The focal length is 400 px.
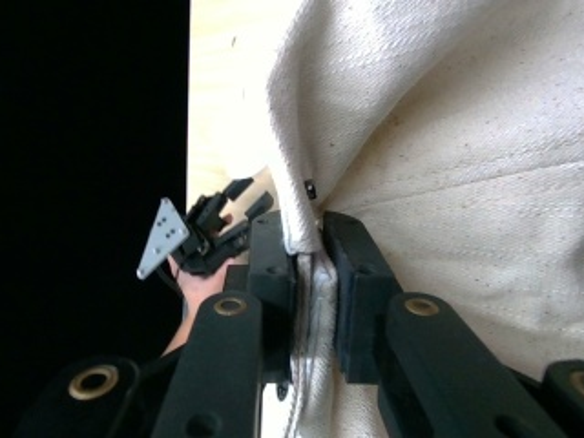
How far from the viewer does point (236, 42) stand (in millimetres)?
551

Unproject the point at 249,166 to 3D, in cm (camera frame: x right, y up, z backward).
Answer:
(-6.2, 7.4, -56.2)

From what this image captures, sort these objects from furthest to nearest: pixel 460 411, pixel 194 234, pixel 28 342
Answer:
1. pixel 28 342
2. pixel 194 234
3. pixel 460 411

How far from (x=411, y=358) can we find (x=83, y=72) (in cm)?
96.0

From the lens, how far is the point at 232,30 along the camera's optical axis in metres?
0.553

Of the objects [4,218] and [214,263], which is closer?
[214,263]

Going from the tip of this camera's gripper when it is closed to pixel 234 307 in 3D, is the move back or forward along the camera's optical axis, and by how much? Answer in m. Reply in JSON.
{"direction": "back", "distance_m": 0.039}

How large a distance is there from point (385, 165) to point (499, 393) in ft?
0.357

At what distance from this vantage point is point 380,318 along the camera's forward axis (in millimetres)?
78

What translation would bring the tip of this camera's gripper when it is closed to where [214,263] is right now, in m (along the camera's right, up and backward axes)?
(-0.094, -0.046, -0.349)

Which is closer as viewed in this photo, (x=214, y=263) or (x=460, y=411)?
(x=460, y=411)

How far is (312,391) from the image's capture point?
8.9 cm

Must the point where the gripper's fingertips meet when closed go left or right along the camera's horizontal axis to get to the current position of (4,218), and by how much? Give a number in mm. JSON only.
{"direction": "left", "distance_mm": 598}

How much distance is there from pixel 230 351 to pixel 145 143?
96.8 cm

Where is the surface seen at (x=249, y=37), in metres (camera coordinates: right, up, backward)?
(-0.059, 0.247, -0.534)

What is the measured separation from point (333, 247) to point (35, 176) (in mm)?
906

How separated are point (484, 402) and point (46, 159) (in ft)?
3.109

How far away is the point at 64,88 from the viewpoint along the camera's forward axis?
80.9cm

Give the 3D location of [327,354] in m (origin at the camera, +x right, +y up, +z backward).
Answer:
(0.008, -0.030, -0.088)

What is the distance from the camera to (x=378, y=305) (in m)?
0.079

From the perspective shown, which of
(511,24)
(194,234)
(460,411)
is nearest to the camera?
(460,411)

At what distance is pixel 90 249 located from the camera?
2.970 ft

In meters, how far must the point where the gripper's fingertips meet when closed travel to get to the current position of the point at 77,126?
0.891

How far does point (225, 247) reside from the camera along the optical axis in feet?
1.505

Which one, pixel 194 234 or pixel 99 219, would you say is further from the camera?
pixel 99 219

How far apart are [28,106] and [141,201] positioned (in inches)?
12.24

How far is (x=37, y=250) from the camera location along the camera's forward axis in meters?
0.836
